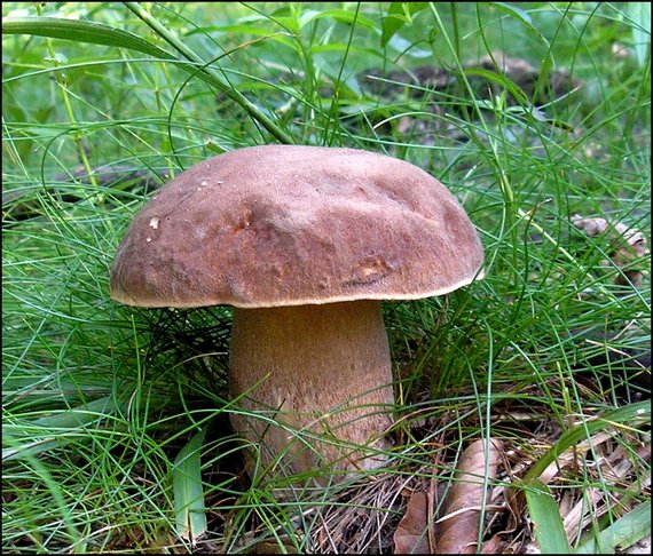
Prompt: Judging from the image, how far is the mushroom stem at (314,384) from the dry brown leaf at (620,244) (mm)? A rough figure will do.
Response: approximately 151 millimeters

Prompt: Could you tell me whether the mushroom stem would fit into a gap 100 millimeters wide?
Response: yep

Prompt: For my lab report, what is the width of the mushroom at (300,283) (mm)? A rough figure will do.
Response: approximately 104 millimeters

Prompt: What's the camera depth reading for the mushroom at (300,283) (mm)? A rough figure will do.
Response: approximately 300 millimeters

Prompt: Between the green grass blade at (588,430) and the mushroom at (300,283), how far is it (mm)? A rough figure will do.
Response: approximately 94 millimeters

